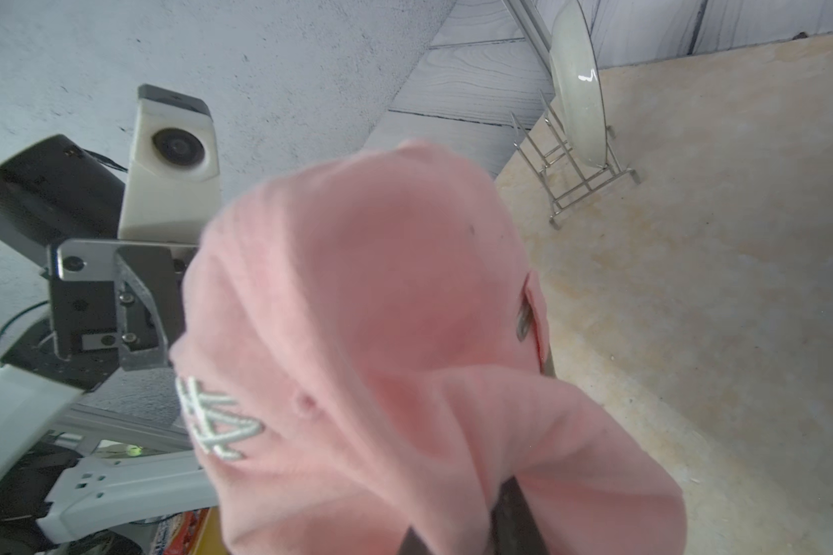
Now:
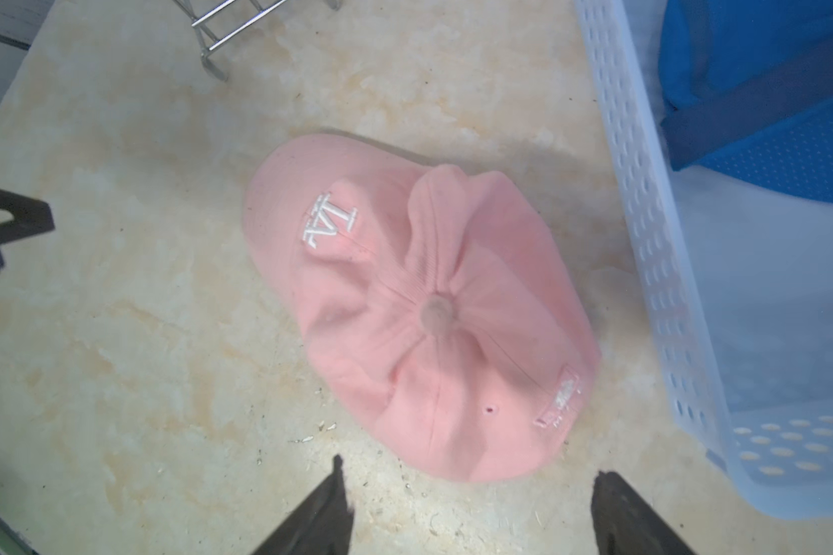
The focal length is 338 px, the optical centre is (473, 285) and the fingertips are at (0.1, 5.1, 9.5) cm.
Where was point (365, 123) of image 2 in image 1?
[650, 251]
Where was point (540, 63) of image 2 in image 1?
out of view
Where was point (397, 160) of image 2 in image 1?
[674, 276]
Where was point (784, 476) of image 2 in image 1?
out of view
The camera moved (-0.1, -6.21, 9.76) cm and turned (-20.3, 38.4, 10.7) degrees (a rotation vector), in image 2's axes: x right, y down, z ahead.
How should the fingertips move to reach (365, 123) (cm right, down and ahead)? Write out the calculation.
In image 1: (650, 251)
Lens distortion: small
Corrected for the turn = (650, 251) rotated by (20.3, -38.4, -10.7) degrees = (392, 114)
Parallax in x = 392 - 365 = 27 px
Pixels from centre = 392 - 473 = -81 px
Depth = (focal length × move right - pixels from centre × move ahead) / parallax = (338 × (-0.1) - (-81) × 9.76) / 27 = (-33.8 - (-790.56)) / 27 = 756.76 / 27 = 28.0 cm
Right of the camera ≈ -9.0 cm
Down from the camera ≈ -12.6 cm
Offset = (right, down, depth) - fingertips = (-9.0, -12.6, 28.0) - (0.1, 5.1, 9.5) = (-9.1, -17.7, 18.5) cm
Between the fingers? no
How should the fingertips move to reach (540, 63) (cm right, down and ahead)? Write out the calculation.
In image 1: out of view, so can't triangulate
Depth ≈ 25.2 cm
Right of the camera ≈ 5.0 cm
Down from the camera ≈ -15.5 cm
Offset = (right, down, depth) - fingertips = (5.0, -15.5, 25.2) - (0.1, 5.1, 9.5) = (4.9, -20.6, 15.7) cm
Between the fingers? no
